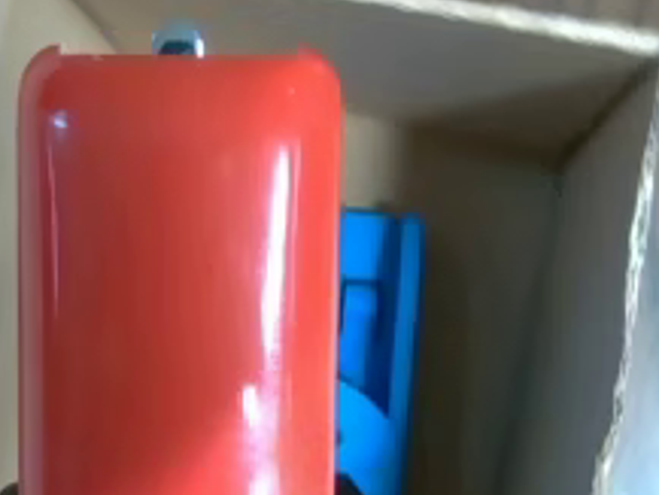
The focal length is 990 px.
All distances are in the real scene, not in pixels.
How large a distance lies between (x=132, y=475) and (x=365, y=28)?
0.162 m

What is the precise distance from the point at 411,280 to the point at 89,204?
211 millimetres

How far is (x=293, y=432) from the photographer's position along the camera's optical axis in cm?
7.0

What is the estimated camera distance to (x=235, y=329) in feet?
0.221

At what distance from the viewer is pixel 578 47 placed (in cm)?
19.9

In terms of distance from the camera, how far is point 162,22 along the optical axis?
9.49 inches

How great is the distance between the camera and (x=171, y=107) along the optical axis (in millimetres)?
65

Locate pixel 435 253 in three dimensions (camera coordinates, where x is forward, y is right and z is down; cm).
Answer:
(29.0, 2.9, 0.1)

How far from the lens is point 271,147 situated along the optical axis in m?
0.067

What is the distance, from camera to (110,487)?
0.067 metres

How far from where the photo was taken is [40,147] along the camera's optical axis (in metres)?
0.066

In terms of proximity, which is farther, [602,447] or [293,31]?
[293,31]

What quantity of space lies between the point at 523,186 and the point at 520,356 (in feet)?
0.156

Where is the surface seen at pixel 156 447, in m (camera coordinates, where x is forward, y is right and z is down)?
(0.067, -0.012, 0.014)

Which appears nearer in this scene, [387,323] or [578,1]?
[387,323]

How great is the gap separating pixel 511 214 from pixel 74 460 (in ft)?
0.769

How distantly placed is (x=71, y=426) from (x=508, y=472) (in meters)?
0.226

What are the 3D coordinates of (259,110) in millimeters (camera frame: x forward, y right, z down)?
(66, -5, -9)

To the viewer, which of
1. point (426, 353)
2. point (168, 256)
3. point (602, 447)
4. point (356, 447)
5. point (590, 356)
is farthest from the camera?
point (426, 353)

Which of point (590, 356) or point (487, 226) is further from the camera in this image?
point (487, 226)

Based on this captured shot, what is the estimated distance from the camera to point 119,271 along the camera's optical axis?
0.066 m

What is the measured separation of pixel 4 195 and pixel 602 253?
4.95 inches

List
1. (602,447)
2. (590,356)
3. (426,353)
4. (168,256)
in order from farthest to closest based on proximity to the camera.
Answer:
(426,353), (590,356), (602,447), (168,256)
